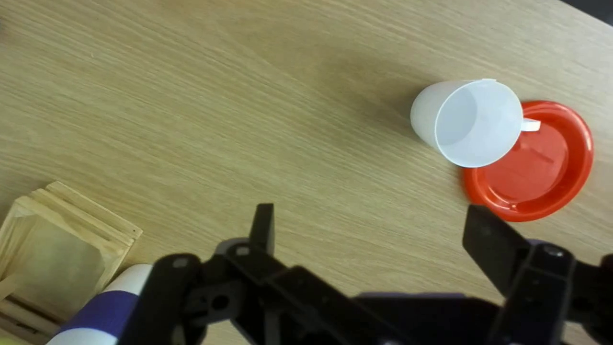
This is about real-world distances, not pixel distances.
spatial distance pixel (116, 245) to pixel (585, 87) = 52.6cm.
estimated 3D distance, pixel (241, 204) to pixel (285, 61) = 16.9cm.
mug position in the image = (493, 125)
